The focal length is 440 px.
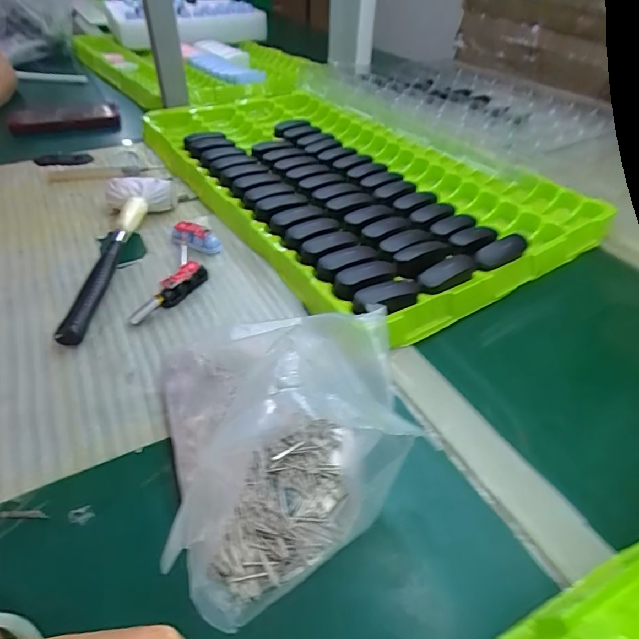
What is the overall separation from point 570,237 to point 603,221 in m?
0.063

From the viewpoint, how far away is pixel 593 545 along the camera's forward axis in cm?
27.3

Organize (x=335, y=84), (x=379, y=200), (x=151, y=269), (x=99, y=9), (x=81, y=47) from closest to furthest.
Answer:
(x=151, y=269)
(x=379, y=200)
(x=335, y=84)
(x=81, y=47)
(x=99, y=9)

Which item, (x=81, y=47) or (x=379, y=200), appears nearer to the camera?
(x=379, y=200)

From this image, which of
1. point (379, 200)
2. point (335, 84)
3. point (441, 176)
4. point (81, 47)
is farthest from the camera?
point (81, 47)

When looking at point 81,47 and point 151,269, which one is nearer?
point 151,269

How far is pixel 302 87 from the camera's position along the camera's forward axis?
2.565ft

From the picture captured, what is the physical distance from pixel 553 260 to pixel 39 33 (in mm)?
1087

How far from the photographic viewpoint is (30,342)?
0.374 meters

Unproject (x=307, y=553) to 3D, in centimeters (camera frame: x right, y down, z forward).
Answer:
(-0.7, 13.7, 25.7)

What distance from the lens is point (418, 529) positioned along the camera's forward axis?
0.275 meters

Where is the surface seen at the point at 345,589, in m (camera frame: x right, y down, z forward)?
(0.015, 0.153, 0.251)

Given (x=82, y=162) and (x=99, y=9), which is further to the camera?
(x=99, y=9)

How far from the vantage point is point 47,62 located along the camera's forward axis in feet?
3.061

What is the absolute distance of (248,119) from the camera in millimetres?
695

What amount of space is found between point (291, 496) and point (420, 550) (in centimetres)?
8.6

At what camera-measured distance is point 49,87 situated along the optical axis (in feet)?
2.867

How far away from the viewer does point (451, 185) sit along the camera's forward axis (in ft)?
1.957

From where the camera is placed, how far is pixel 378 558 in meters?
0.261

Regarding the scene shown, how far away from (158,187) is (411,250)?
1.007 feet

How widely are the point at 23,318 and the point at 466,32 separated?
4.662ft

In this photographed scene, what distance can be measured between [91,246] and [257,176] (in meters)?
0.202

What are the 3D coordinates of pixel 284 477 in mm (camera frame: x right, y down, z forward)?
(-23, 105, 292)
